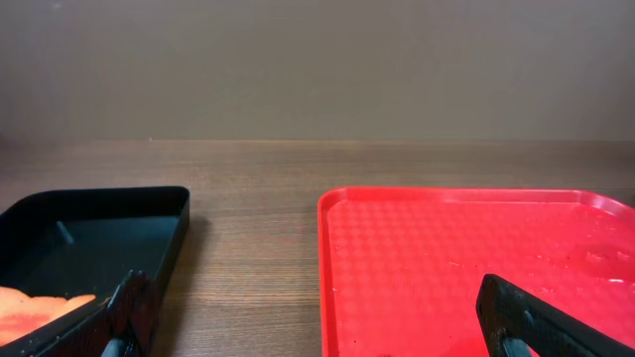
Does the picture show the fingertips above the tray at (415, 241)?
no

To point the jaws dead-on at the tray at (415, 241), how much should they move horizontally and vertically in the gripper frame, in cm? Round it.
right 11 / down 15

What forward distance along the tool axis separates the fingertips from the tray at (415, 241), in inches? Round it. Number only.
9

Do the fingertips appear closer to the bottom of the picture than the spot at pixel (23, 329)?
no

